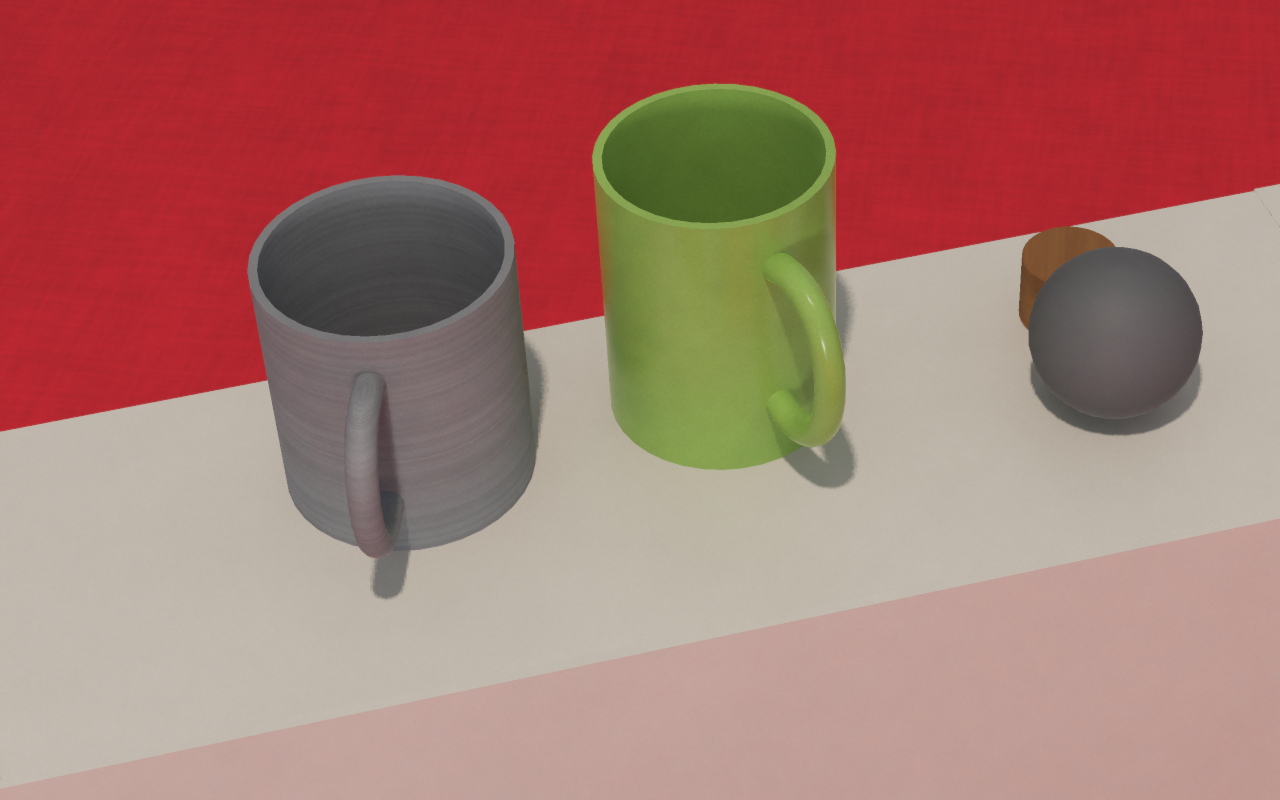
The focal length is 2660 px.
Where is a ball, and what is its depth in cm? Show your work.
Pixel: (1115, 332)
Endpoints: (1028, 333), (1202, 333)
Span in pixels = 1202 − 1028 = 174 px
True span ≈ 5.6 cm
Depth = focal length × true span ÷ span in pixels = 2660 × 5.6 ÷ 174 = 85.6 cm
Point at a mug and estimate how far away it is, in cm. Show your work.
Pixel: (722, 284)
Endpoints: (708, 84), (737, 468)
Span in pixels = √((737 − 708)² + (468 − 84)²) = 385 px
True span ≈ 12.6 cm
Depth = focal length × true span ÷ span in pixels = 2660 × 12.6 ÷ 385 = 87.1 cm
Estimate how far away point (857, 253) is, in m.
1.619
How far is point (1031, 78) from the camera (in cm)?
174.7
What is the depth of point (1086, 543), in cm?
84.5
